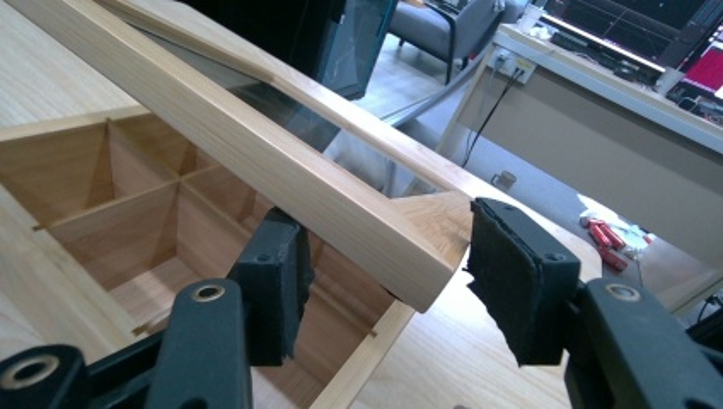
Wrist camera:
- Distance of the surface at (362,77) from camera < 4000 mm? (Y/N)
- Y
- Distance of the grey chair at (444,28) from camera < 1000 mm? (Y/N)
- N
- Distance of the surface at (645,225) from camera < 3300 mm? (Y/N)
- Y
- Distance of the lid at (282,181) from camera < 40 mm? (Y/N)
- N
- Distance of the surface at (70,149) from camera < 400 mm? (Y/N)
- Y
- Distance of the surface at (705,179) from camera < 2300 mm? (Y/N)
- Y
